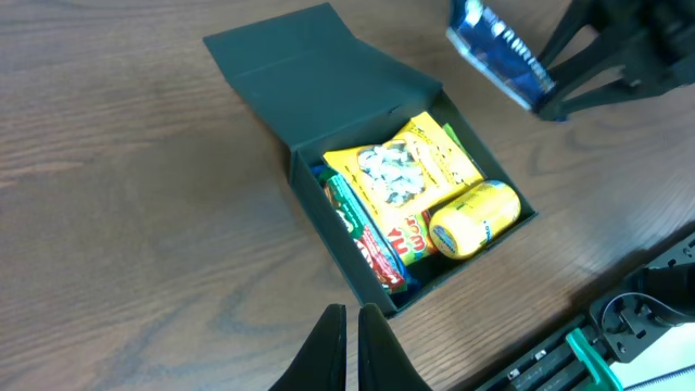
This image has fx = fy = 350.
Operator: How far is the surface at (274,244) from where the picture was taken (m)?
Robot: About 0.386m.
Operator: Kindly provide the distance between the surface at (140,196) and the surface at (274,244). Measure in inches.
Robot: About 6.0in.
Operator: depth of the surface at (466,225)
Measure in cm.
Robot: About 34.9cm.
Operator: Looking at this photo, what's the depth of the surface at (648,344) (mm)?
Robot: About 395mm.
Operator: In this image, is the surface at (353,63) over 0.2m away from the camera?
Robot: Yes.
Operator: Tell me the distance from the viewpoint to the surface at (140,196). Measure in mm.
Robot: About 376mm.
